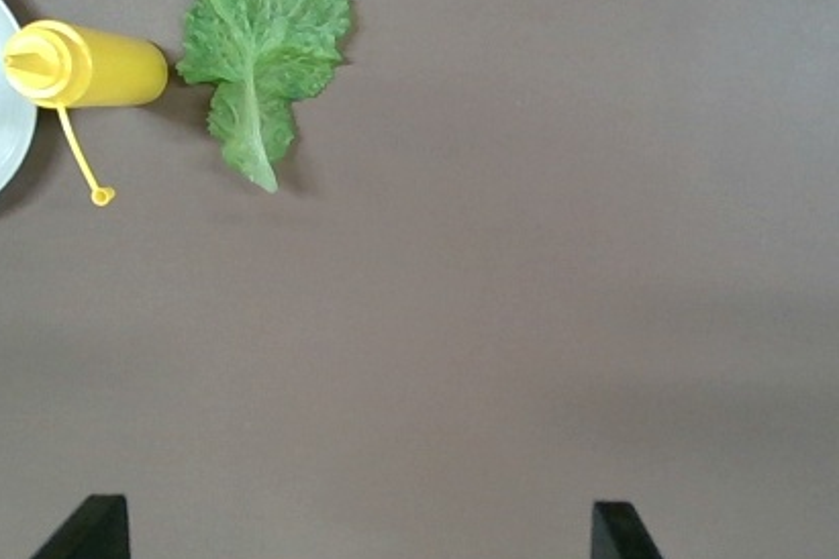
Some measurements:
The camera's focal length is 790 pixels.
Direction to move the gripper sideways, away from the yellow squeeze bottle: right.
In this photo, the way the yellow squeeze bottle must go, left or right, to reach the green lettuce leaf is right.
